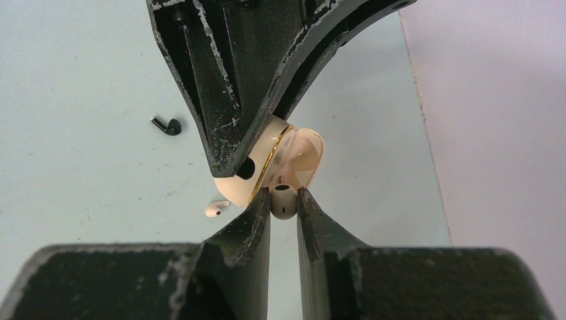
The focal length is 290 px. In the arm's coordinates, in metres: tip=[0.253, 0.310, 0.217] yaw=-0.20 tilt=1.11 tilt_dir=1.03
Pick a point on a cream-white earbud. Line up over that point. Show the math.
Cream-white earbud: at (217, 206)
Where the gripper would land: (284, 194)
Gap right in the picture ≈ 0.039 m (as if seen from straight overhead; perspective puts the point's pixel left of the landing spot)
Gap up in the picture ≈ -0.013 m
Picture right, in the arm's axes = (cos(yaw), sin(yaw)) = (cos(-0.20), sin(-0.20)) = (0.980, -0.199)
Picture up, in the arm's axes = (-sin(yaw), cos(yaw)) = (0.199, 0.980)
Move = gap right × picture right + gap up × picture up = 0.039 × (0.980, -0.199) + (-0.013) × (0.199, 0.980) = (0.036, -0.021) m
Target = tip + move = (0.253, 0.310) + (0.036, -0.021) = (0.289, 0.289) m
Distance to move = √(0.036² + (-0.021)²) = 0.042 m
Already lined up (within 0.02 m)? 0.042 ≥ 0.02, so no
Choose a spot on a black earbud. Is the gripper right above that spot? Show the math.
Black earbud: at (171, 129)
Where the gripper would land: (284, 194)
Gap right in the picture ≈ -0.017 m
Gap up in the picture ≈ 0.069 m
Picture right, in the arm's axes = (cos(yaw), sin(yaw)) = (cos(-0.20), sin(-0.20)) = (0.980, -0.199)
Picture up, in the arm's axes = (-sin(yaw), cos(yaw)) = (0.199, 0.980)
Move = gap right × picture right + gap up × picture up = -0.017 × (0.980, -0.199) + 0.069 × (0.199, 0.980) = (-0.003, 0.071) m
Target = tip + move = (0.253, 0.310) + (-0.003, 0.071) = (0.250, 0.381) m
Distance to move = √((-0.003)² + 0.071²) = 0.071 m
Lined up (within 0.02 m)? 0.071 ≥ 0.02, so no
